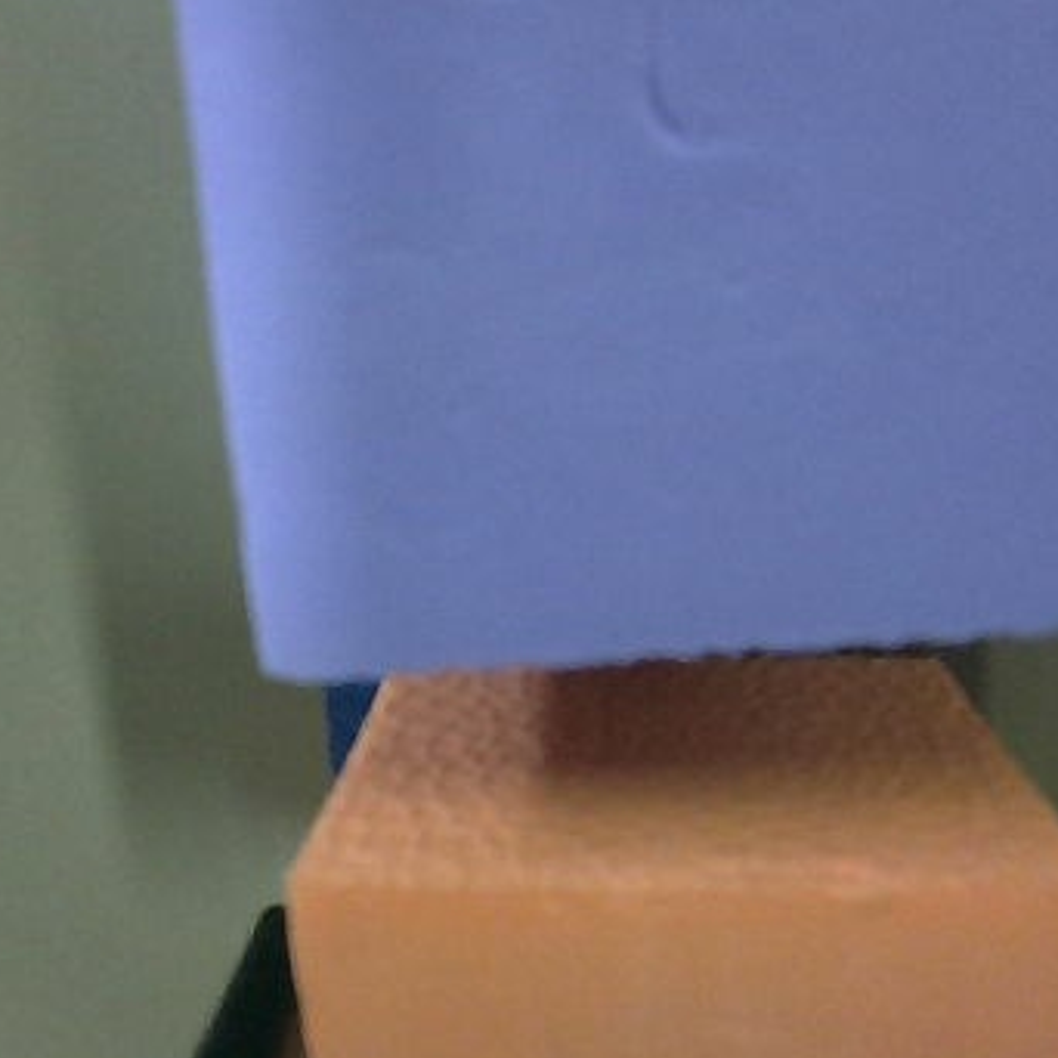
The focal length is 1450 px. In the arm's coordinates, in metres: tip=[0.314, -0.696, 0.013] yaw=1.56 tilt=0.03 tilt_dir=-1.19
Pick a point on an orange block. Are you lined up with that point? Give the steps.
Orange block: pixel (700, 1047)
Where the gripper would land: (674, 958)
Error right in the picture: about 0.001 m
Error up in the picture: about 0.018 m (measured parallel to the ground, though from here the point appears below the landing spot)
Picture right, in the arm's axes = (cos(yaw), sin(yaw)) = (cos(1.56), sin(1.56)) = (0.011, 1.000)
Picture up, in the arm's axes = (-sin(yaw), cos(yaw)) = (-1.000, 0.011)
Move = error right * picture right + error up * picture up = 0.001 * (0.011, 1.000) + 0.018 * (-1.000, 0.011) = (-0.018, 0.001) m
Target = tip + move = (0.314, -0.696) + (-0.018, 0.001) = (0.296, -0.695) m
Length of the move = sqrt((-0.018)^2 + 0.001^2) = 0.018 m
Lined up (within 0.02 m)? 0.018 < 0.02, so yes
